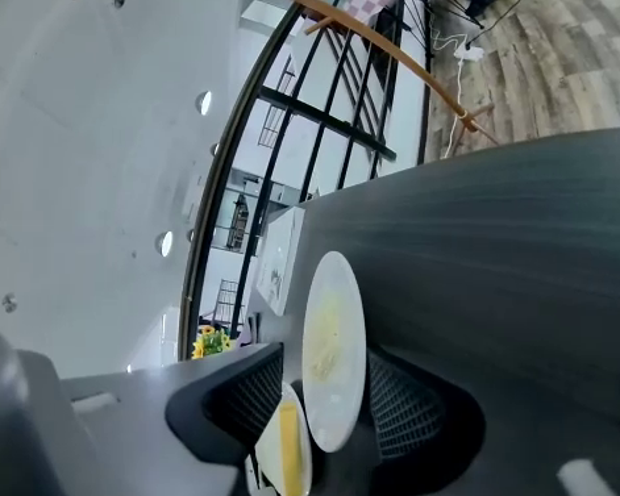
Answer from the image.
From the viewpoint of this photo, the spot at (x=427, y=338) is 9.4 centimetres away.
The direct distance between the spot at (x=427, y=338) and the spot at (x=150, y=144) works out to 489.8 centimetres.
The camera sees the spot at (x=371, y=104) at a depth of 240.8 centimetres.
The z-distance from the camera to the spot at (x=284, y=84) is 371.0 centimetres.
